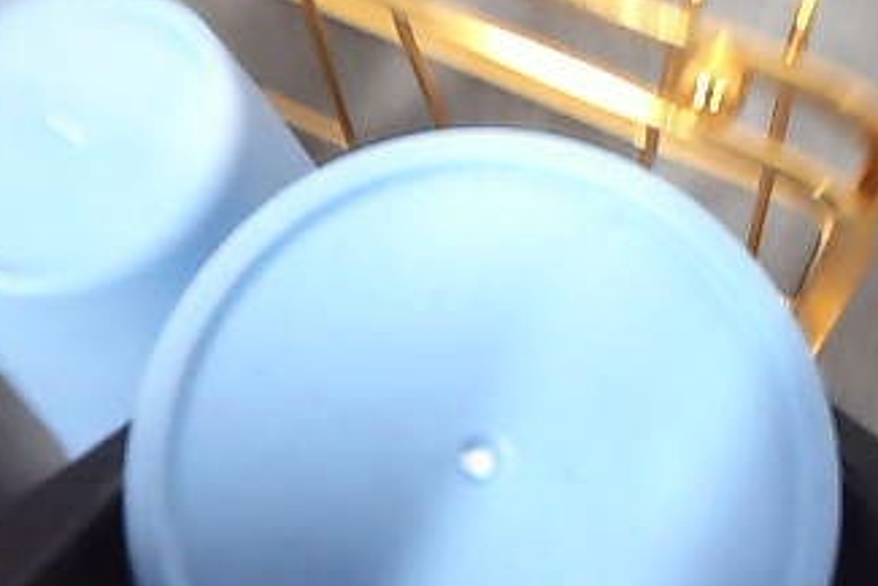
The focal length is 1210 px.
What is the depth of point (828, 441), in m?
0.10
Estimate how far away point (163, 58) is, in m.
0.19
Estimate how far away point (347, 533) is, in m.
0.09
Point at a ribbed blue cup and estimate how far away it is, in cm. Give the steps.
Position in the image: (484, 482)
Endpoints: (128, 468), (836, 468)
Span in the image = 836 - 128 = 708 px
Physical span: about 5.5 cm
Depth = focal length * physical span / span in the image = 1210 * 5.5 / 708 = 9.4 cm
